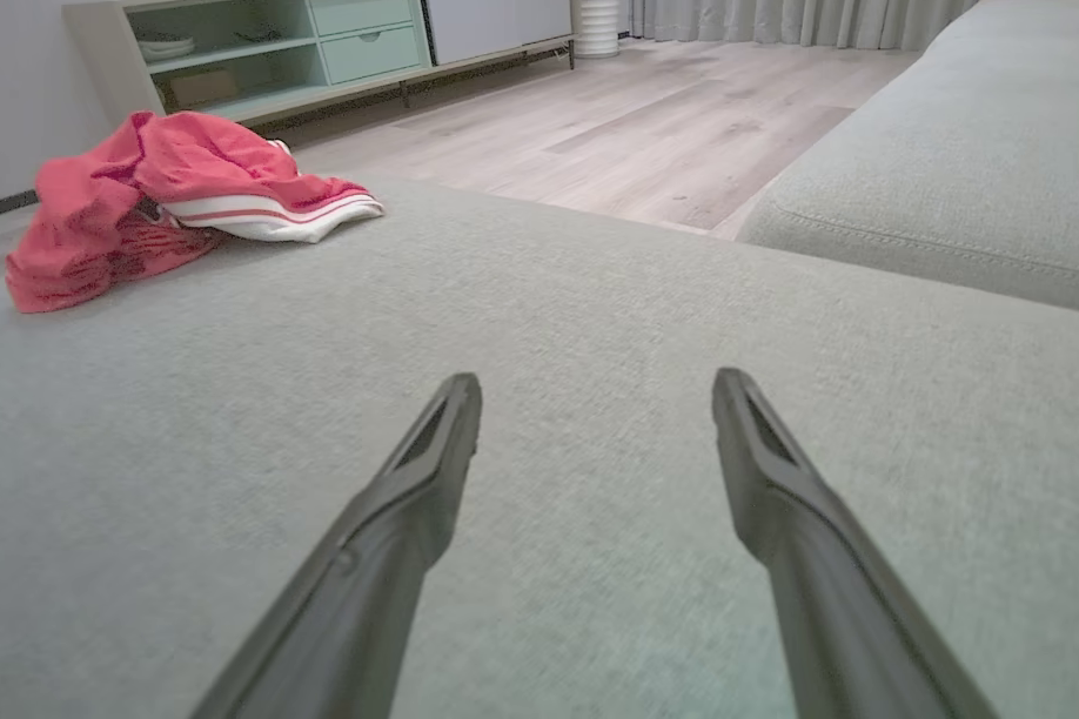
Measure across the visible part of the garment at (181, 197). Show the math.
Real size ~ 9.3 cm
Endpoints: (160, 117), (197, 256)
Apparent size = sqrt((197 - 160)**2 + (256 - 117)**2) = 144 px
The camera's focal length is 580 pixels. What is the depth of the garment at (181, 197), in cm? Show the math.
Depth = focal length * real size / apparent size = 580 * 9.3 / 144 = 37.5 cm
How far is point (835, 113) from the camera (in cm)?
203.6
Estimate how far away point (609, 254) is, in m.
0.35
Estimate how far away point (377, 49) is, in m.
2.06
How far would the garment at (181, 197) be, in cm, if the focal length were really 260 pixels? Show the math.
Depth = focal length * real size / apparent size = 260 * 9.3 / 144 = 16.8 cm
